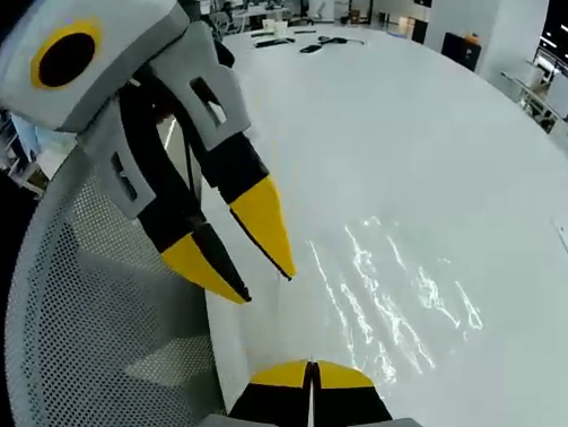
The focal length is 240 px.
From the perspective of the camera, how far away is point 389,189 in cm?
28.0

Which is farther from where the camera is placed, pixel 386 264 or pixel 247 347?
pixel 386 264

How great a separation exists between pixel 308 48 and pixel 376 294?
0.843m

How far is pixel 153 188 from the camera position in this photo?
10.1 centimetres

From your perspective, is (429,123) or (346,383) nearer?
(346,383)

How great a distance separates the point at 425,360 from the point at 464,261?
5.00 inches

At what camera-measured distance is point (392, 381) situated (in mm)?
151

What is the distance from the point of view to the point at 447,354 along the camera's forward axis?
15.6 centimetres

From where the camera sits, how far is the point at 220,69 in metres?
0.091

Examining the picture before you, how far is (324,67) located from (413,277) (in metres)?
0.600

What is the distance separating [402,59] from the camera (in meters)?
0.699

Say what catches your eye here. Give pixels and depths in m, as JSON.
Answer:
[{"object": "table", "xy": [444, 125], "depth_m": 0.385}, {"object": "bag", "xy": [399, 294], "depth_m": 0.200}]

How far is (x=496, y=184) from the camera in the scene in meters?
0.286

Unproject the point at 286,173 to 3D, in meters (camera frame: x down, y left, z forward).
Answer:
(-0.052, -0.002, 0.305)

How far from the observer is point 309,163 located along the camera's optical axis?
31.5cm

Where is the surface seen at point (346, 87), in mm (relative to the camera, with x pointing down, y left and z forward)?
(-291, -130, 474)

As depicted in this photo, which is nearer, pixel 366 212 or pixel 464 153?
pixel 366 212

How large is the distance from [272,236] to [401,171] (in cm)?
26.4
